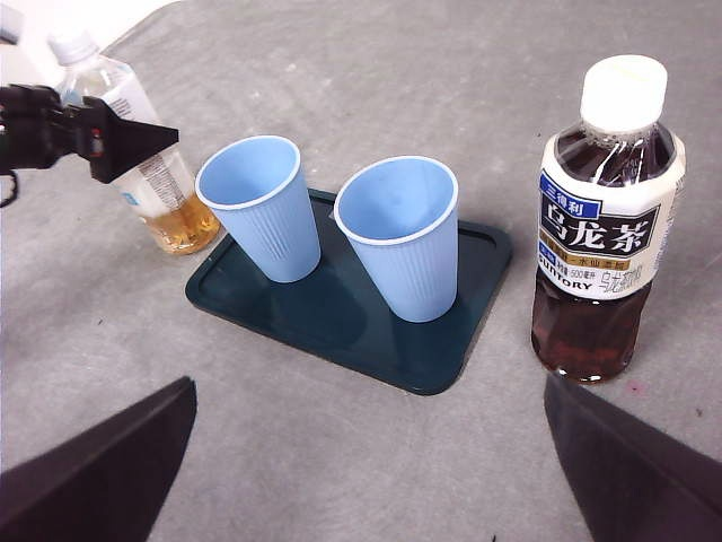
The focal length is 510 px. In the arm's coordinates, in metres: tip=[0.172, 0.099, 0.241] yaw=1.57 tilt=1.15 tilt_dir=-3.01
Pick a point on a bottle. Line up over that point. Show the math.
Bottle: at (169, 202)
Going straight down, the gripper lands: below the image
Gap right in the image ~ -0.229 m
Gap up in the image ~ 0.301 m
Image right, in the arm's axes = (cos(yaw), sin(yaw)) = (cos(1.57), sin(1.57)) = (0.001, 1.000)
Image up, in the arm's axes = (-sin(yaw), cos(yaw)) = (-1.000, 0.001)
Move = gap right * image right + gap up * image up = -0.229 * (0.001, 1.000) + 0.301 * (-1.000, 0.001) = (-0.301, -0.229) m
Target = tip + move = (0.172, 0.099) + (-0.301, -0.229) = (-0.129, -0.130) m
Distance to move = sqrt((-0.301)**2 + (-0.229)**2) = 0.378 m
Already lined up (within 0.02 m)? 0.378 >= 0.02, so no
